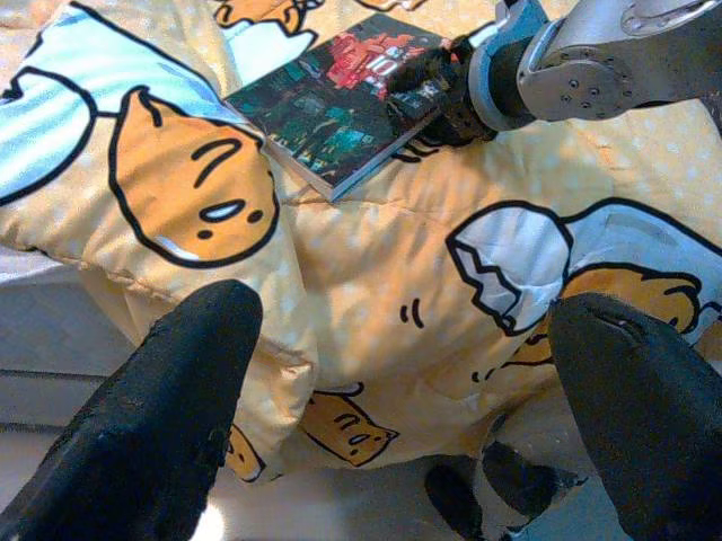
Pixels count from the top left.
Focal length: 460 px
Prompt: Pixel <231, 120> vs pixel <615, 62>: how much deeper into the scene is the first, in millimeters?
Response: Approximately 134 millimeters.

Prompt: How far is pixel <381, 147> from me, looking through this camera, in millimeters?
Response: Looks like 377 millimeters.

Prompt: From where this photo was taken, how far away is pixel <514, 435>, in millimeters?
Response: It's about 479 millimeters away.

Prompt: How much distance separates the camera from pixel <351, 216>, in millimeters?
Response: Close to 364 millimeters.

Prompt: From the camera, how far is pixel <117, 79>, in millimeters?
Response: Close to 343 millimeters.

Prompt: Find the distance between pixel <62, 352> and pixel <381, 147>. I need it in millimeters.
Response: Around 426 millimeters, point to point.

Prompt: Along the viewing direction, how far away is pixel <62, 352>, in millimeters?
Response: About 519 millimeters from the camera.

Prompt: Judging from the image, how far is pixel <615, 62> from pixel <514, 435>, in millimeters?
Response: Somewhere around 371 millimeters.

